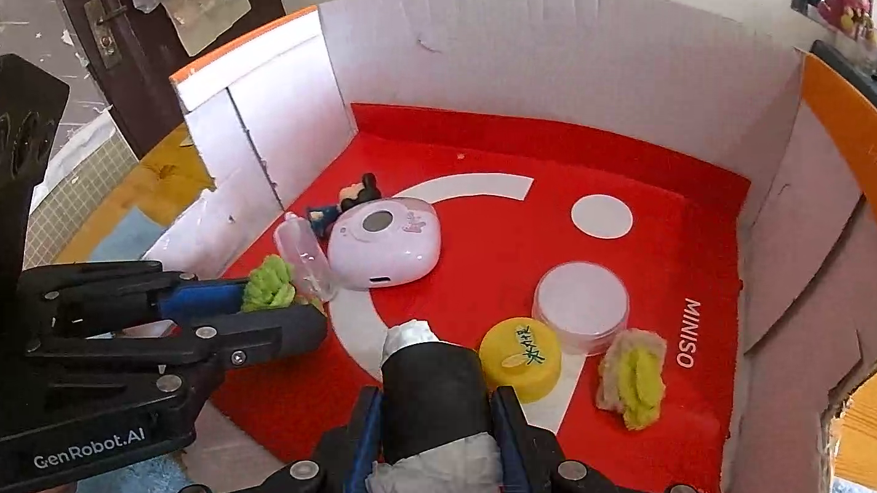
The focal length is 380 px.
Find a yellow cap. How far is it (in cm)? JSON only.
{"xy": [521, 358], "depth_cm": 12.6}
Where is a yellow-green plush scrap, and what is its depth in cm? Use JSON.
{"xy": [632, 380], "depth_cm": 11.1}
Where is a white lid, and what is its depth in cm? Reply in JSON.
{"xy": [583, 300], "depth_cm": 13.8}
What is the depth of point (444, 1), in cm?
15.7
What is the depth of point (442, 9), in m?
0.162
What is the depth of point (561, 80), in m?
0.165
